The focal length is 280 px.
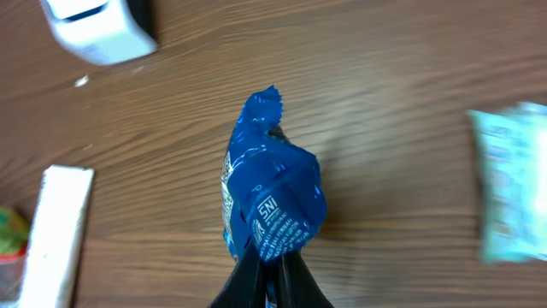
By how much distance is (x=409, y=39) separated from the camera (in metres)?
0.26

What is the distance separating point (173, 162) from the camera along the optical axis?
322 mm

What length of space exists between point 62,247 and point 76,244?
1.4 cm

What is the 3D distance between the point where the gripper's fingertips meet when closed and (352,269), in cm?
19.6

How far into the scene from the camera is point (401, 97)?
255 millimetres

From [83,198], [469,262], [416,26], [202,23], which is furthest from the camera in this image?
[83,198]

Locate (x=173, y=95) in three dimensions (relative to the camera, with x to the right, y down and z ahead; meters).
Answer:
(-0.116, -0.067, 0.327)

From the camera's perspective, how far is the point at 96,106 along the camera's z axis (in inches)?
14.21

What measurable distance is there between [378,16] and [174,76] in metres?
0.23

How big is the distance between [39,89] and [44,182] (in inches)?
5.47

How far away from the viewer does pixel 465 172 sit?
0.776 ft

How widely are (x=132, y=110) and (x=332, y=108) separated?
24.4 cm

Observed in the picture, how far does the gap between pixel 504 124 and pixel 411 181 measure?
82mm

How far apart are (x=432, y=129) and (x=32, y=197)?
510 millimetres

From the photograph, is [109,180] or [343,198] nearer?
[343,198]

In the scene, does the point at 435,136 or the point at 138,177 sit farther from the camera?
the point at 138,177

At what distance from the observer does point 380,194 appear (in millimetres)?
256

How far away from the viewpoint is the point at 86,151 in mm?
362

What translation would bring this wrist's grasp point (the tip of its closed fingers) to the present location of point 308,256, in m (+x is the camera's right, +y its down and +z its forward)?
(0.037, 0.067, 0.177)

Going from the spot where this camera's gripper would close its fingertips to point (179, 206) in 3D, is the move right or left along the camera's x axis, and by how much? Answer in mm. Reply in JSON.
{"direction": "left", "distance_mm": 105}

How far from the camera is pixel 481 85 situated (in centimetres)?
23.7

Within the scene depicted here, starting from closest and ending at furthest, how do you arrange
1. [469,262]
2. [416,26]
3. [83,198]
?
[469,262], [416,26], [83,198]

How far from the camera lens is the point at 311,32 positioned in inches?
11.12

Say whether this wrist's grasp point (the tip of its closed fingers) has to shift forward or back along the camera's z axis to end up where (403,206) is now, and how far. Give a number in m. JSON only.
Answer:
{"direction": "forward", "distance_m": 0.154}

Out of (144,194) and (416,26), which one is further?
(144,194)

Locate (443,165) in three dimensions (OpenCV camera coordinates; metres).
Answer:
(0.151, 0.011, 0.242)

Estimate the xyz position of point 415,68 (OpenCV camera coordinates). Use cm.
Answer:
(13.3, -7.7, 25.3)
